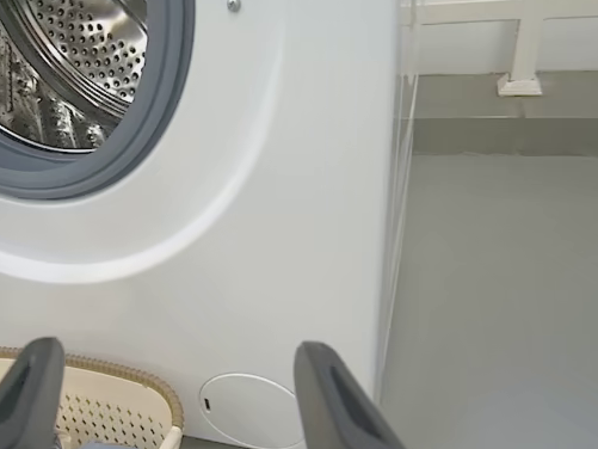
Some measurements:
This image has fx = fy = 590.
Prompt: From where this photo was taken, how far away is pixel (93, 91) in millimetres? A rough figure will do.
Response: I'd estimate 745 millimetres.

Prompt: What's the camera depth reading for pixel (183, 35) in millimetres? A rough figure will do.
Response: Estimated at 393 millimetres.

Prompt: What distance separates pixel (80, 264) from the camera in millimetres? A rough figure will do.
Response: I'd estimate 514 millimetres.

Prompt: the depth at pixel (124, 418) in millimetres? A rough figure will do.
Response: I'd say 543 millimetres.

